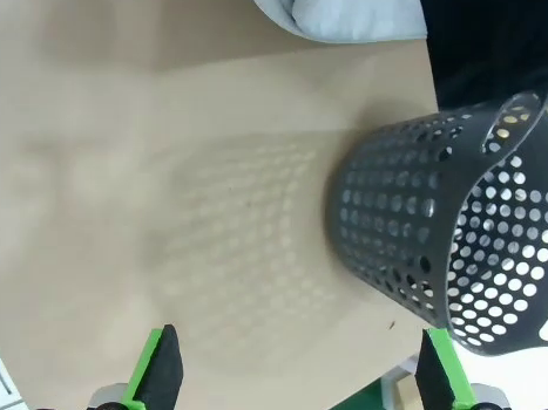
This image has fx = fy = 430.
Operator: I'd like the distance from the camera to the surface at (312, 245). Report lengths in metres.
Robot: Around 0.472 meters
Operator: Checking: how far is the surface at (477, 346) from my camera right now (metres)?
Robot: Around 0.361 meters
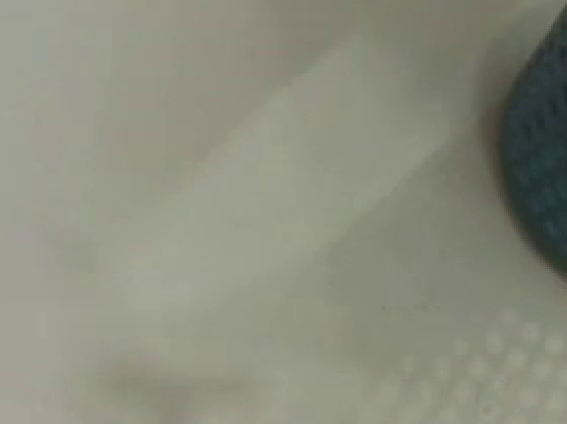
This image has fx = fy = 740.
Operator: I'd like the distance from the camera to the surface at (158, 210). Report lengths in metres.
Robot: Around 0.456 meters
Operator: Checking: how far is the surface at (349, 410) from my camera right now (metres)?
Robot: Around 0.442 meters
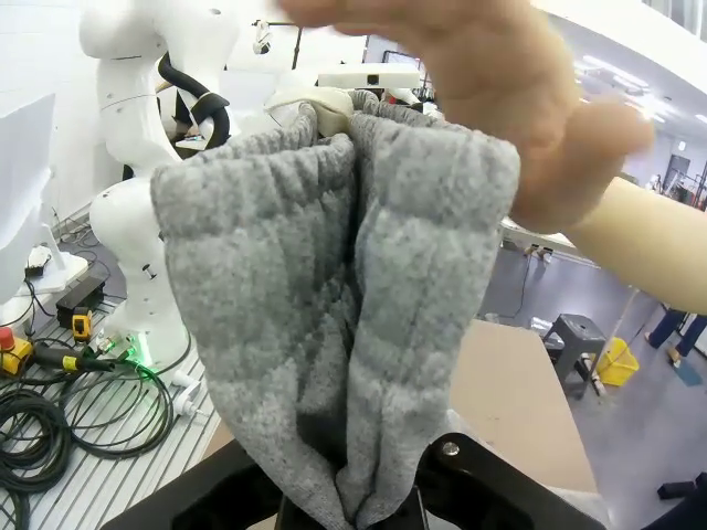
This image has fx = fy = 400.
Operator: I'd like the distance from the camera to the surface at (72, 356). Report lengths in metres.
Robot: Around 0.639 meters
Operator: Checking: how far is the slatted floor at (145, 465) from my camera right now (metres)?
Robot: Around 0.557 meters
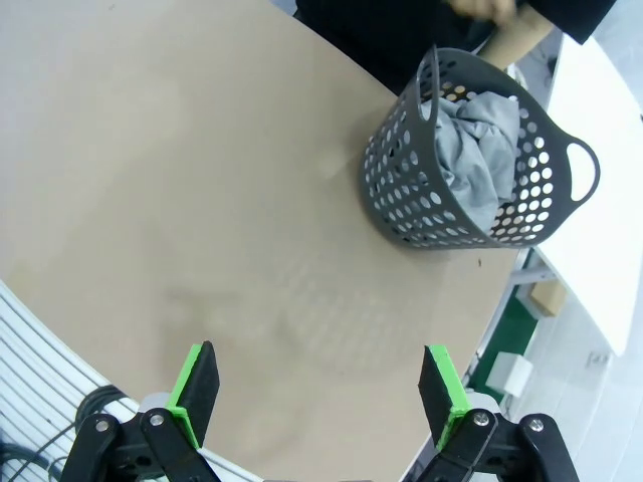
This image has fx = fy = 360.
Operator: I'd like the distance from the camera to the training pants at (472, 151). Report lengths in metres.
Robot: Around 0.414 meters
Operator: Checking: how far is the surface at (304, 244) from my camera right now (metres)?
Robot: Around 0.472 meters
